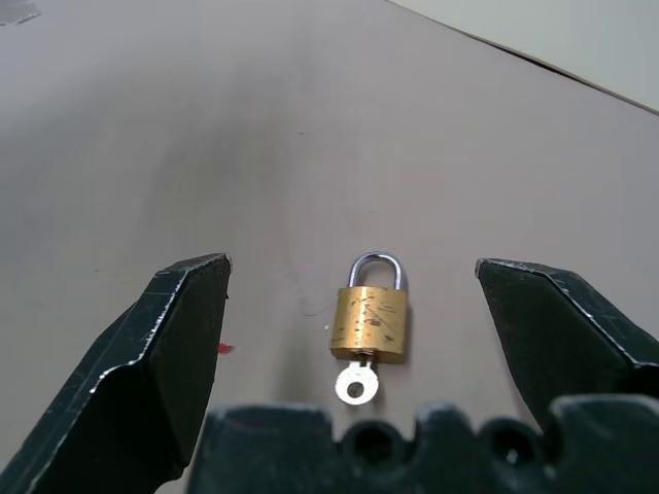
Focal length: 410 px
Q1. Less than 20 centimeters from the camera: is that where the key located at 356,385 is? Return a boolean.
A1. True

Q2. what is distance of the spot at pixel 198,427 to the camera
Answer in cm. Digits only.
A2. 7.4

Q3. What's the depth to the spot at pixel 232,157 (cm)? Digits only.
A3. 18.5

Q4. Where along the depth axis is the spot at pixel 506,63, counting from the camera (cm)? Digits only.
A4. 20.5

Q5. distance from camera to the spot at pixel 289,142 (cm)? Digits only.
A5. 18.8

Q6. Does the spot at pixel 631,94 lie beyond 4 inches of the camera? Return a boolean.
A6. True

